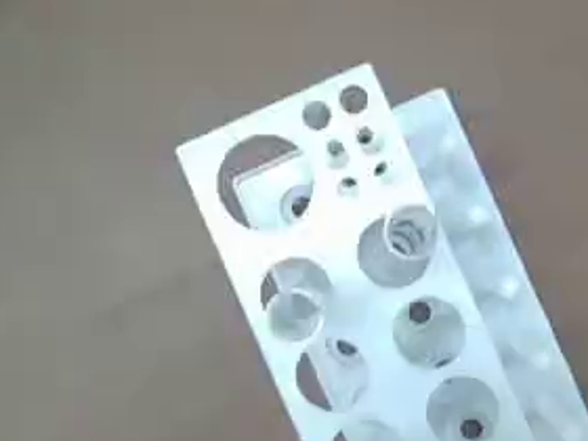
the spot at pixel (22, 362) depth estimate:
14.8 inches
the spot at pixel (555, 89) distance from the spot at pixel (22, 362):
10.4 inches
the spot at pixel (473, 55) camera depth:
14.0 inches
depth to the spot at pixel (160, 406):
14.4 inches
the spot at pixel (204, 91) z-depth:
14.6 inches
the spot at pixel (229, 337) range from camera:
14.3 inches
